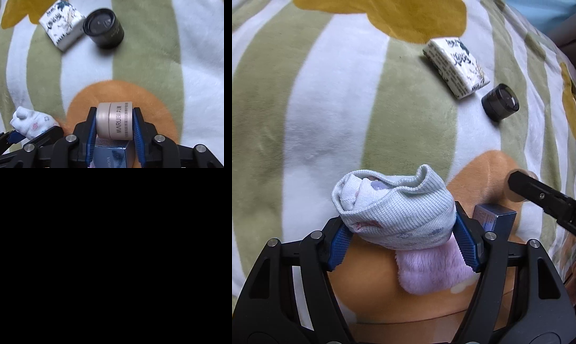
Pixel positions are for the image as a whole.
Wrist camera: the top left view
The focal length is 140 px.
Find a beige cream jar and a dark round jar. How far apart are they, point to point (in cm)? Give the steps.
Beige cream jar: at (115, 120), depth: about 10.5 cm
Dark round jar: at (105, 28), depth: about 16.3 cm
Offset across the image: about 9.4 cm
Depth offset = 16.3 - 10.5 = 5.8 cm
Straight-line distance = sqrt(offset across the image^2 + depth offset^2) = sqrt(9.4^2 + 5.8^2) = 11.0 cm
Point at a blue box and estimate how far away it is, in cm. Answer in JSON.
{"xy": [113, 158], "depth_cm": 11.2}
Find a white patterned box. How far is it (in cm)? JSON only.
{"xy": [61, 24], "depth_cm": 18.9}
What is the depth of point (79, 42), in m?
0.197
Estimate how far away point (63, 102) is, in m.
0.201
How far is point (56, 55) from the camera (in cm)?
20.7
